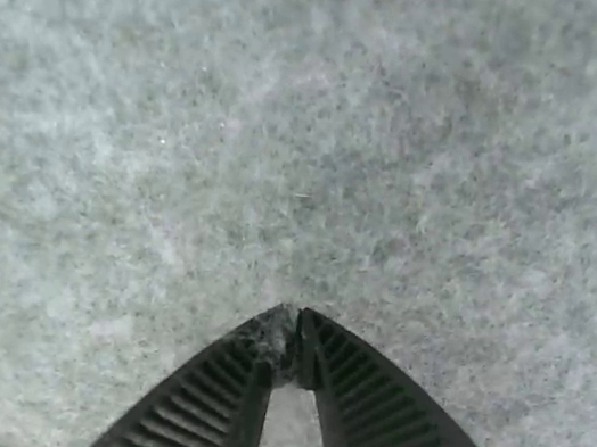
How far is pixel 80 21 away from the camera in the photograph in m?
0.127

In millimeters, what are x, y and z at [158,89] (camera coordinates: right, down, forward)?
(-34, -33, 130)

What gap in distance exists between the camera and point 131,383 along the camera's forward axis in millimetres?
141

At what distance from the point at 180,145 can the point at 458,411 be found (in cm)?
10.5

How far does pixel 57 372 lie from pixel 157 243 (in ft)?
0.147

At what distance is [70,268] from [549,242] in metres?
0.126

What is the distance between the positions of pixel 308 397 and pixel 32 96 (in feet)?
0.345

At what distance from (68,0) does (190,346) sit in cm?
9.1

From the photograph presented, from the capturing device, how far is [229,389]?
0.103 meters

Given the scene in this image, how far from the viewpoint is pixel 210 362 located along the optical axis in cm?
10.9

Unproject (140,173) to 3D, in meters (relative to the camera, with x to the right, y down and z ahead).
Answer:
(-0.040, -0.013, 0.133)

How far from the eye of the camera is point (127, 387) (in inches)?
5.58

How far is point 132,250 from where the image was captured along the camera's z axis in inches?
5.34

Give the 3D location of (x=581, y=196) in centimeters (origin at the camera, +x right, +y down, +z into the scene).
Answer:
(7.4, -0.7, 13.5)

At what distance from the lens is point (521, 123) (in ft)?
0.431

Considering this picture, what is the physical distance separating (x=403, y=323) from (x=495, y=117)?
0.059 metres

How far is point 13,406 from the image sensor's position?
0.142 metres

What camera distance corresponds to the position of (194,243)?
0.445 ft
